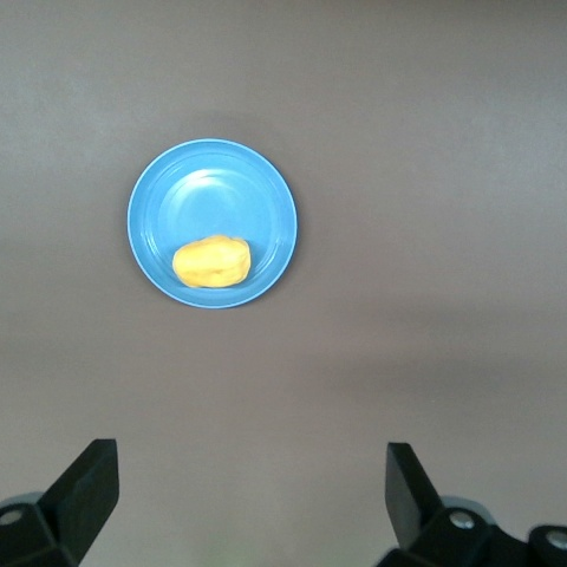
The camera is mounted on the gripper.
From the hand camera's perspective, the plate near (206, 188) is offset from the gripper centerline by 5 in up.
The plate near (206, 188) lies ahead of the gripper tips, along the gripper axis, by 16 in.
